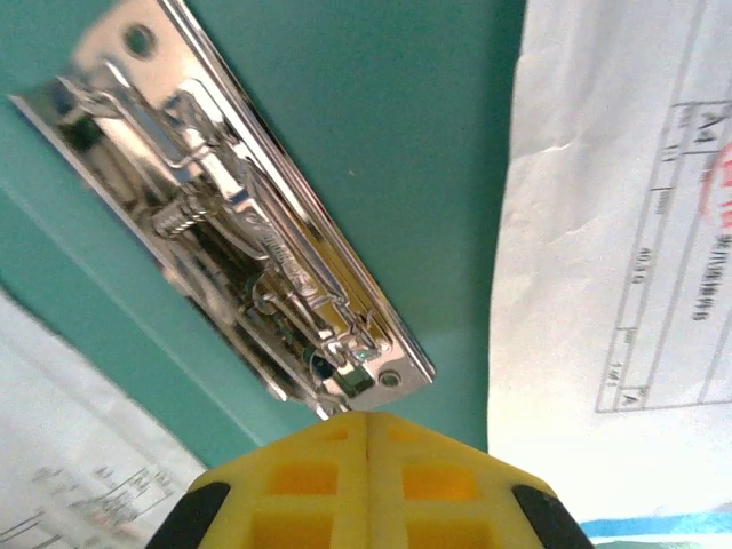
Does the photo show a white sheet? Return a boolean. true
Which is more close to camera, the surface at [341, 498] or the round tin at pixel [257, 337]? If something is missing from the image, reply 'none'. none
